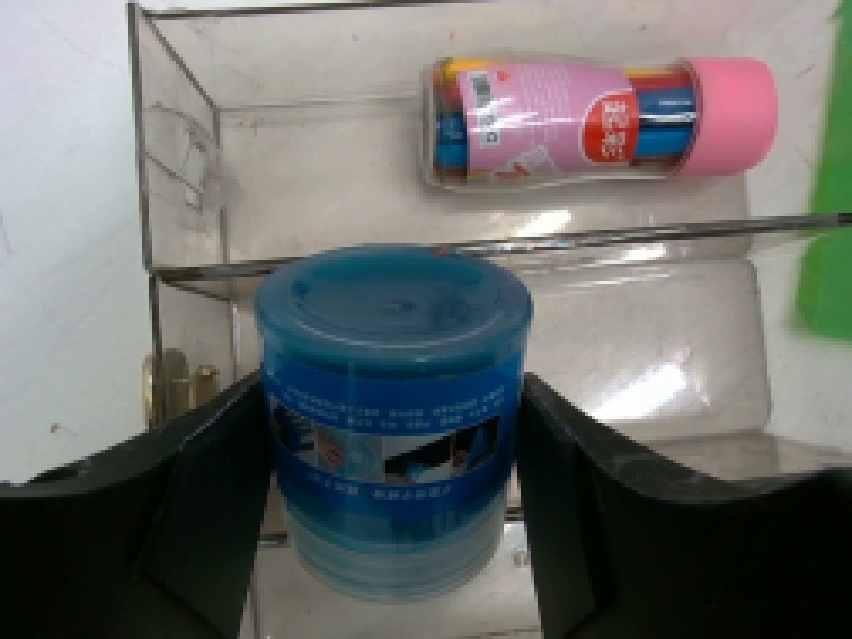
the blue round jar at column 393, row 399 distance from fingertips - 2 in
